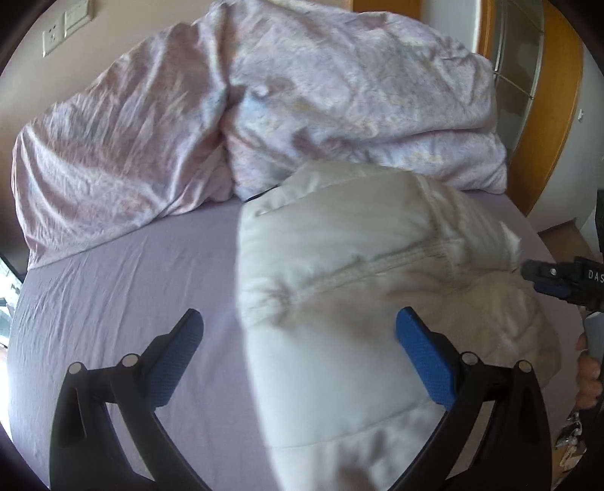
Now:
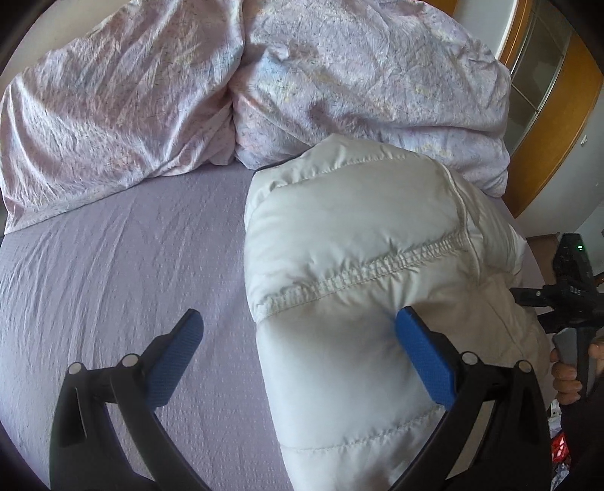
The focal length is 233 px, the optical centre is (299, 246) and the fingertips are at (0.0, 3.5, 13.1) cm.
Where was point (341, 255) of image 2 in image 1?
[306, 270]
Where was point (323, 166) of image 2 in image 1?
[298, 192]
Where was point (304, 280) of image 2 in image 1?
[278, 294]
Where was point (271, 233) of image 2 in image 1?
[252, 255]
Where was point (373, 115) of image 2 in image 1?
[354, 135]
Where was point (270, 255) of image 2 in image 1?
[251, 274]
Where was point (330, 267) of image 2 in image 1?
[297, 282]
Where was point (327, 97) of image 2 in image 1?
[307, 125]
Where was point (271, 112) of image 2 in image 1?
[259, 147]
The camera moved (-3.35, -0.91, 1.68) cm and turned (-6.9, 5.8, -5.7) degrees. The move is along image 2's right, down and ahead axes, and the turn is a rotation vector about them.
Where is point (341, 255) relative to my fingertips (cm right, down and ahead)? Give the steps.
In image 1: (306, 270)
Lens distortion: small
Corrected for the turn = (306, 270) rotated by (6.9, -5.8, 5.7) degrees = (281, 241)
Shift in x = 281 - 341 = -60 px
Pixels from centre = 281 - 299 = -18 px
Depth = (focal length × move right - pixels from centre × move ahead) / shift = (233 × (-3.35) - (-18) × 1.68) / (-60) = (-780.55 - (-30.24)) / (-60) = -750.31 / (-60) = 12.5 cm
Right of the camera = (x - centre x) × depth / focal length = (341 - 299) × 12.5 / 233 = 2.3 cm
Down from the camera = (y - centre y) × depth / focal length = (255 - 246) × 12.5 / 233 = 0.5 cm
From the fingertips = (right, down, depth) - fingertips = (2.3, 0.5, 12.5) - (0.0, 3.5, 13.1) = (2.3, -3.0, -0.6) cm
Would closing now pinch that exact spot? no
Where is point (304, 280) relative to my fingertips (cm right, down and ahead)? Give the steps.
In image 1: (278, 294)
Lens distortion: small
Corrected for the turn = (278, 294) rotated by (6.9, -5.8, 5.7) degrees = (251, 262)
Shift in x = 251 - 304 = -53 px
Pixels from centre = 251 - 299 = -48 px
Depth = (focal length × move right - pixels from centre × move ahead) / shift = (233 × (-3.35) - (-48) × 1.68) / (-53) = (-780.55 - (-80.64)) / (-53) = -699.91 / (-53) = 13.2 cm
Right of the camera = (x - centre x) × depth / focal length = (304 - 299) × 13.2 / 233 = 0.3 cm
Down from the camera = (y - centre y) × depth / focal length = (280 - 246) × 13.2 / 233 = 1.9 cm
From the fingertips = (right, down, depth) - fingertips = (0.3, 1.9, 13.2) - (0.0, 3.5, 13.1) = (0.3, -1.6, 0.1) cm
Would closing now pinch that exact spot? maybe
